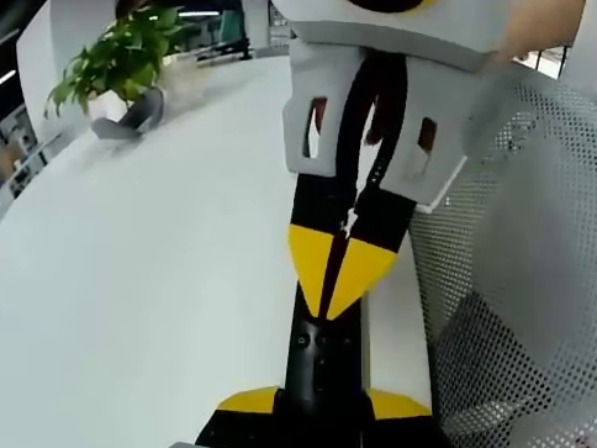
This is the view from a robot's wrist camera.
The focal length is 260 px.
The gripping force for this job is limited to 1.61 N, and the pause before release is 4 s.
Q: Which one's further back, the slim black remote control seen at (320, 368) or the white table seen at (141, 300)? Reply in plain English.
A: Between the slim black remote control seen at (320, 368) and the white table seen at (141, 300), the more distant from the lens is the white table.
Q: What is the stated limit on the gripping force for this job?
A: The gripping force is limited to 1.61 N.
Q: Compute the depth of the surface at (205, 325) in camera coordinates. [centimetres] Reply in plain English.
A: From the viewpoint of this photo, the surface at (205, 325) is 14.9 cm away.
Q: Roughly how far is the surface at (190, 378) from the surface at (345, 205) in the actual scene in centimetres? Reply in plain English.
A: A straight line from the surface at (190, 378) to the surface at (345, 205) would be 12.8 cm long.
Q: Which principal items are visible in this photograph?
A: Potted plant, white table, mesh container, robotic grippers
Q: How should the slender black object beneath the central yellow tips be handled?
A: Grip gently and avoid dropping it
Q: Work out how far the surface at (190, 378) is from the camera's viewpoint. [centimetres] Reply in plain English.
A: The estimated depth of the surface at (190, 378) from the camera is 12.3 cm.
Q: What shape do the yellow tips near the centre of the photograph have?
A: They taper to a narrow point.
